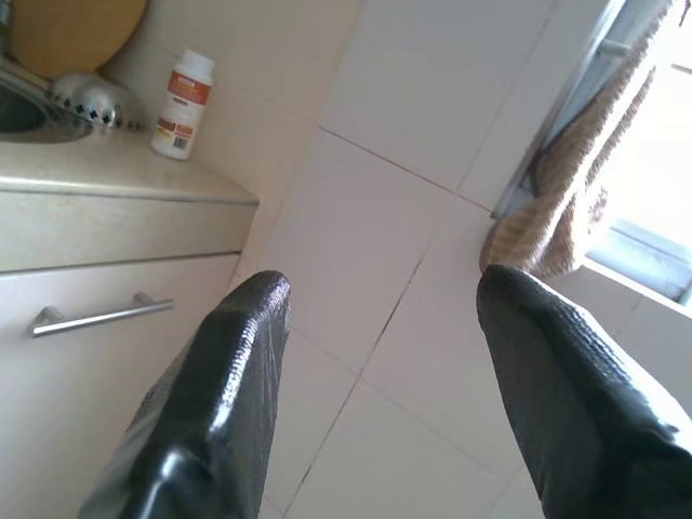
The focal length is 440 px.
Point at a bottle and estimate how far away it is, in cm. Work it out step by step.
Location: (190, 78)
Endpoints: (169, 155), (199, 54)
Span in pixels = sqrt((199 - 169)^2 + (155 - 54)^2) = 105 px
Actual span ≈ 13.4 cm
Distance = focal length * actual span / span in pixels = 440 * 13.4 / 105 = 56.2 cm
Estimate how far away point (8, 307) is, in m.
0.367
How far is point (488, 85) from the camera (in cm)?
46.0
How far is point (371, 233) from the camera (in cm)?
52.8
